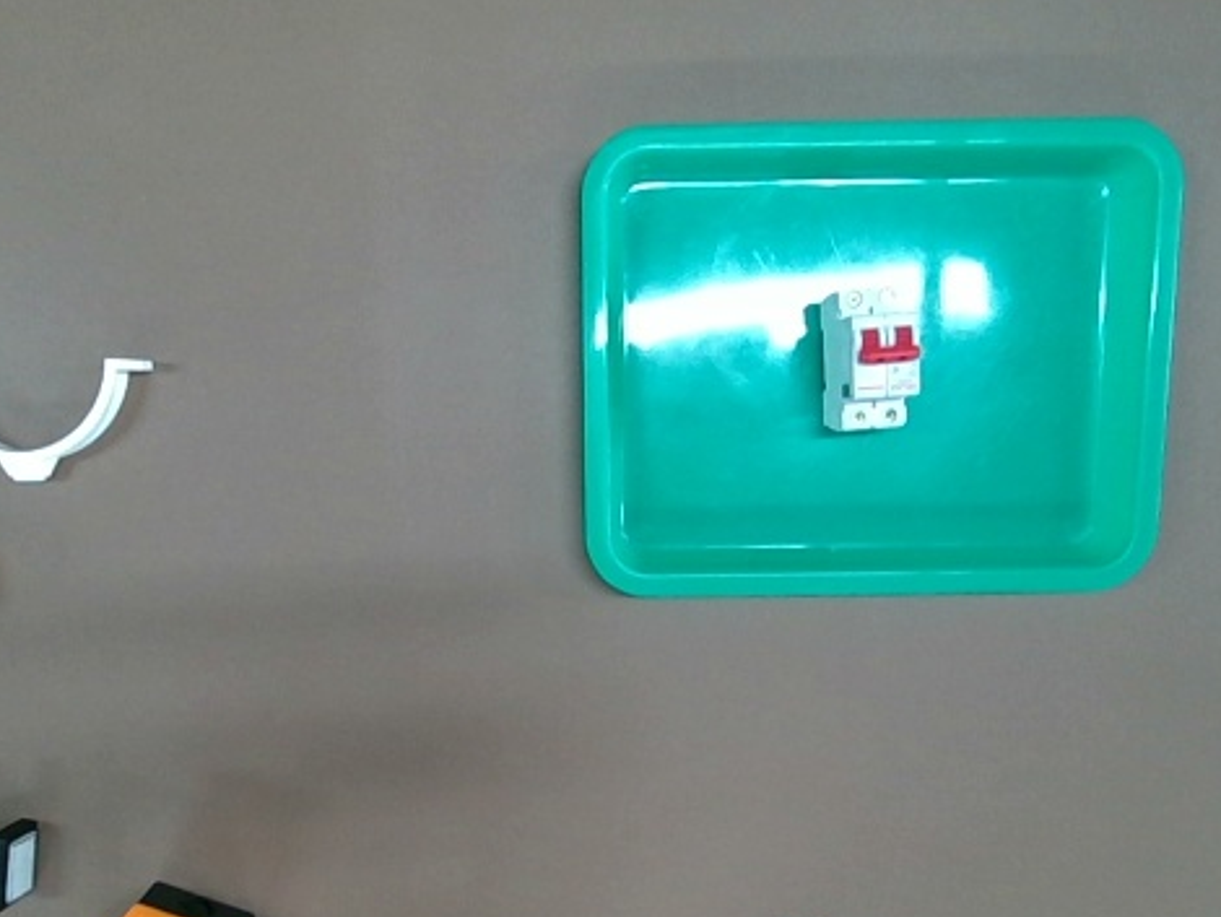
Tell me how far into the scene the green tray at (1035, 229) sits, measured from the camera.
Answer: around 58.0 cm
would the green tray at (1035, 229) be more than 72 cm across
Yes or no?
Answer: no
